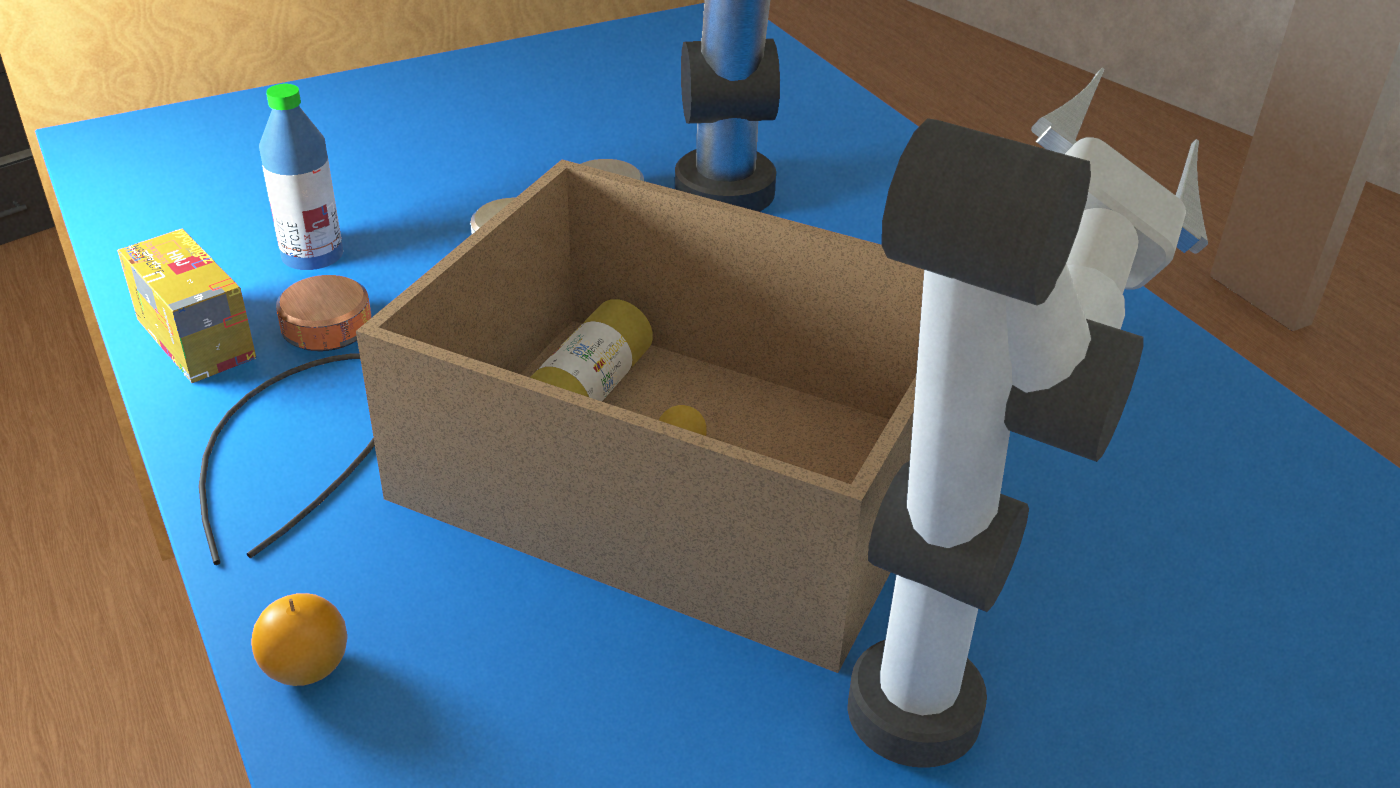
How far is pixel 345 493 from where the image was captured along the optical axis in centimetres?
110.3

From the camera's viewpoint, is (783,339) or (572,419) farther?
(783,339)

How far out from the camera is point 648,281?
4.024 feet

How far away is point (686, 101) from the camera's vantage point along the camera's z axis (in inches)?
55.74

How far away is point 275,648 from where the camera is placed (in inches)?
35.80

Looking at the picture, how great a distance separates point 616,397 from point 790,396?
0.16 meters

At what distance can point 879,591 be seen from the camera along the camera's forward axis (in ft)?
3.37

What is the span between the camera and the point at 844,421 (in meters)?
1.19

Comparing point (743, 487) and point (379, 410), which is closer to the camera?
point (743, 487)

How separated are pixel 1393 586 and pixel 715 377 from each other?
0.58 metres

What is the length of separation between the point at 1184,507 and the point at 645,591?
46.0 centimetres

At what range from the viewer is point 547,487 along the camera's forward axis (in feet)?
3.27

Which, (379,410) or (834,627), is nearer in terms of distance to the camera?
(834,627)

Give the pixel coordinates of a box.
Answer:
(188, 304)

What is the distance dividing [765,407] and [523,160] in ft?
1.72

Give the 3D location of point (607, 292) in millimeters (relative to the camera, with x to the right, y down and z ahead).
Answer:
(-87, -95, 1257)

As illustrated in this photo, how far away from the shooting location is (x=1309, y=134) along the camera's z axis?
2.41 metres

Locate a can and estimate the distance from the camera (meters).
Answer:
(323, 312), 1.243 meters

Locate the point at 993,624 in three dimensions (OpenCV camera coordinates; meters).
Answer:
(0.221, 0.174, 1.007)
